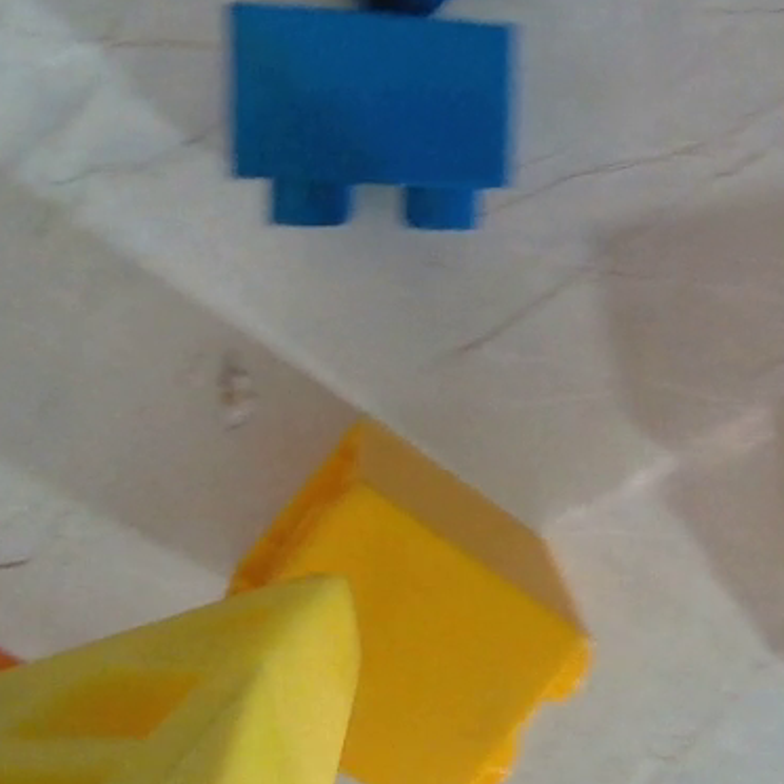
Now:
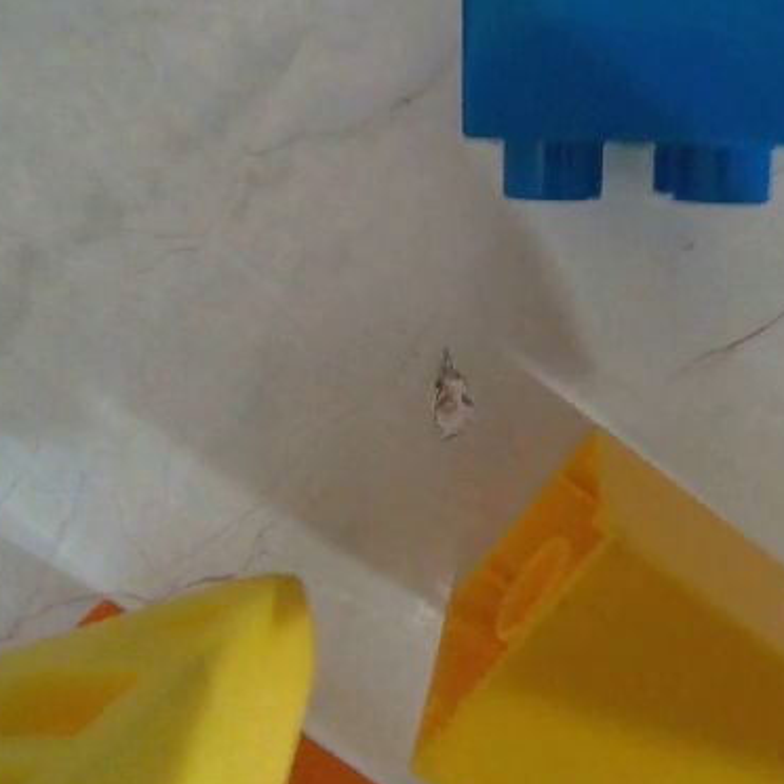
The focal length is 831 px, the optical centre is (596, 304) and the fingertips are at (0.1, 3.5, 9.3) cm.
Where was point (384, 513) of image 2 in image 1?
[174, 495]
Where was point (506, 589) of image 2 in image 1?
[278, 551]
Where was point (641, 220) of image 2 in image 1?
[391, 242]
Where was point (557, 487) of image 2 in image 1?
[329, 466]
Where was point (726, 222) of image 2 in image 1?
[462, 244]
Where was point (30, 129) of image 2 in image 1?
out of view
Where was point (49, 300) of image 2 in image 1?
out of view
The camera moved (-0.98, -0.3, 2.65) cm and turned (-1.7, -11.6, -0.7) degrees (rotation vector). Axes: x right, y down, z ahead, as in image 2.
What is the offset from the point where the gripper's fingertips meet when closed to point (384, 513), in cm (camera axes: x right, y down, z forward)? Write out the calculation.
Same point in image 1: (174, 495)
Lens distortion: small
With the camera's turn undone = (174, 495) rotated by (1.7, 11.6, 0.7) degrees = (368, 452)
Shift in y = 452 - 513 = -61 px
Pixels from centre = 452 - 304 = 148 px
Depth = (focal length * move down - pixels from centre * move ahead) / shift = (831 * (-0.3) - 148 * 2.65) / (-61) = (-249.3 - 392.2) / (-61) = -641.5 / (-61) = 10.5 cm
Right of the camera = (x - centre x) * depth / focal length = (384 - 596) * 10.5 / 831 = -2.7 cm
Down from the camera = (y - centre y) * depth / focal length = (513 - 304) * 10.5 / 831 = 2.6 cm
Offset = (right, down, depth) - fingertips = (-2.7, 2.6, 10.5) - (0.1, 3.5, 9.3) = (-2.8, -0.9, 1.2) cm
Between the fingers? maybe
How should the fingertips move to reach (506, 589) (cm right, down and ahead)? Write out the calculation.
Same point in image 1: (278, 551)
Lens distortion: small
With the camera's turn undone = (278, 551) rotated by (1.7, 11.6, 0.7) degrees = (458, 509)
Shift in y = 509 - 589 = -80 px
Pixels from centre = 509 - 304 = 205 px
Depth = (focal length * move down - pixels from centre * move ahead) / shift = (831 * (-0.3) - 205 * 2.65) / (-80) = (-249.3 - 543.25) / (-80) = -792.55 / (-80) = 9.9 cm
Right of the camera = (x - centre x) * depth / focal length = (506 - 596) * 9.9 / 831 = -1.1 cm
Down from the camera = (y - centre y) * depth / focal length = (589 - 304) * 9.9 / 831 = 3.4 cm
Offset = (right, down, depth) - fingertips = (-1.1, 3.4, 9.9) - (0.1, 3.5, 9.3) = (-1.2, -0.1, 0.6) cm
Between the fingers? maybe
